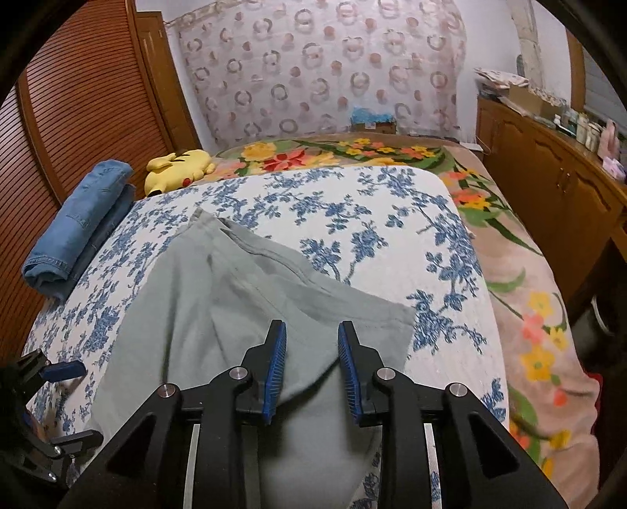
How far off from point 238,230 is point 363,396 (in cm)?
18.5

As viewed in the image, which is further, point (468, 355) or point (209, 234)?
point (209, 234)

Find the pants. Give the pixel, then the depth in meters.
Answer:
(243,298), 0.161 meters

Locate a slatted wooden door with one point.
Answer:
[78, 98]

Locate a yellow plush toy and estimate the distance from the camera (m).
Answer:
(178, 170), 0.925 m

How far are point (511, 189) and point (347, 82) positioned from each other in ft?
4.518

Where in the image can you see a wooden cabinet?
(549, 188)

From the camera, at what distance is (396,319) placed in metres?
0.150

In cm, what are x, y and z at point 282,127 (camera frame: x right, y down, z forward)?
(-23.7, -118.1, 180.1)

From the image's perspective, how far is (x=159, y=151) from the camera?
987 millimetres

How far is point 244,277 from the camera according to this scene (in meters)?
0.172

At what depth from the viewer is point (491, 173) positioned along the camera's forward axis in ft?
4.366

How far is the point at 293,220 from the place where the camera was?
245 mm

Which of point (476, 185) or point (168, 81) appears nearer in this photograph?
point (476, 185)

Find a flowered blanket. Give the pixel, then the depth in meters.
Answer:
(521, 274), 0.430 meters

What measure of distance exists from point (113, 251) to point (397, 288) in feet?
1.254

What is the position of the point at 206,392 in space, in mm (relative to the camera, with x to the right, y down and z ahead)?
(-33, 39, 65)

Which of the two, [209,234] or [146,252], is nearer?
[209,234]

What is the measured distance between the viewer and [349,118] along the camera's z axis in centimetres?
164.9

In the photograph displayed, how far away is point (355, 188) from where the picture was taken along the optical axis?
0.269 metres

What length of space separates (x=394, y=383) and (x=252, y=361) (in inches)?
2.02

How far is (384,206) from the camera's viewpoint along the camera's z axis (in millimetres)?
240
